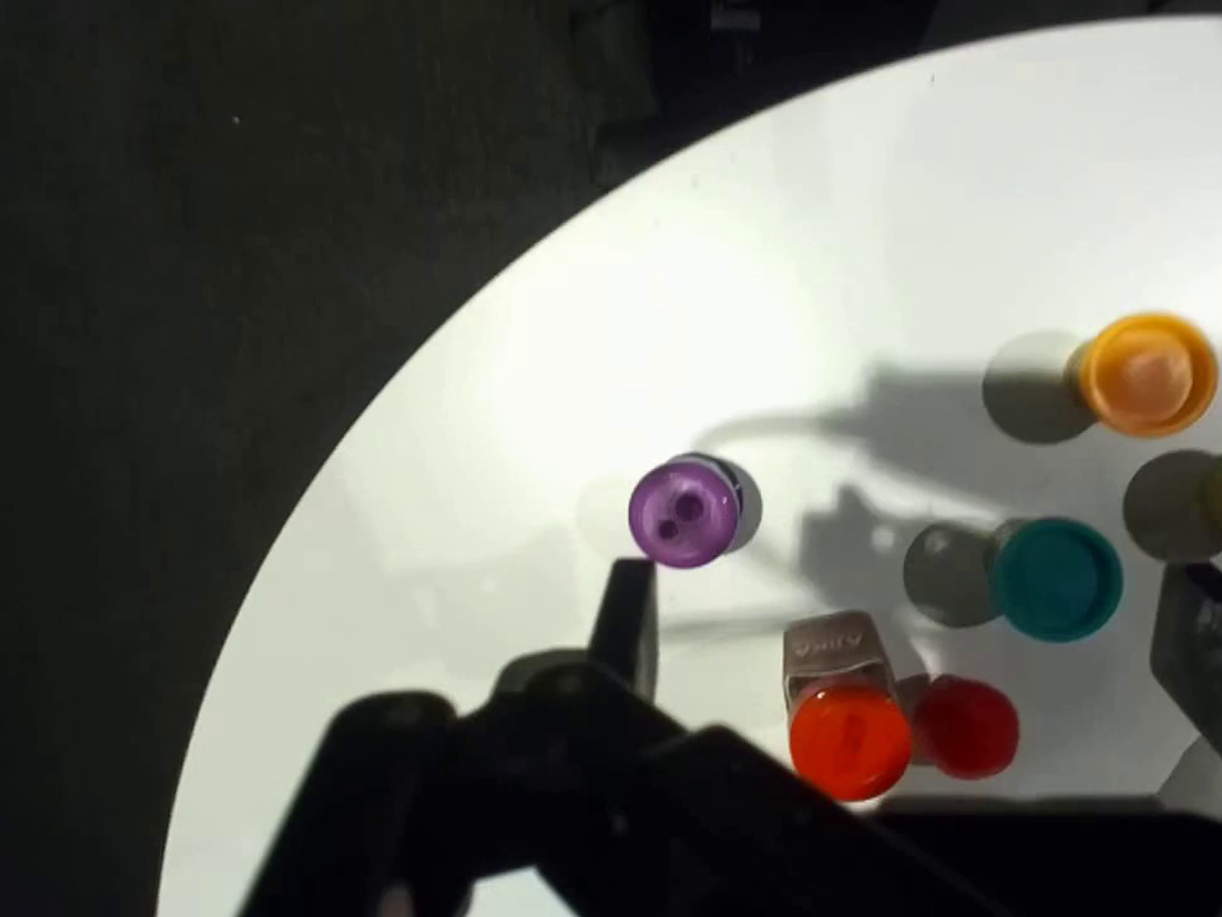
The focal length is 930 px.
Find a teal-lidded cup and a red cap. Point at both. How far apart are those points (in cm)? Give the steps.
Teal-lidded cup: pixel (1050, 564), depth ≈ 37.9 cm
Red cap: pixel (965, 721), depth ≈ 40.0 cm
Gap in the image plane ≈ 7.5 cm
Depth gap = 40.0 - 37.9 = 2.1 cm
Distance = sqrt(gap in the image plane^2 + depth gap^2) = sqrt(7.5^2 + 2.1^2) = 7.8 cm
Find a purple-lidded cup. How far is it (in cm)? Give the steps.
Pixel: (688, 492)
Edges: (629, 510), (741, 510)
Size in the image = 741 - 629 = 112 px
Real size ≈ 4.6 cm
Depth = focal length * real size / size in the image = 930 * 4.6 / 112 = 38.2 cm
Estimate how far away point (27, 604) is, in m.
1.35
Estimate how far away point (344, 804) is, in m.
0.09
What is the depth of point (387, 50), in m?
1.25
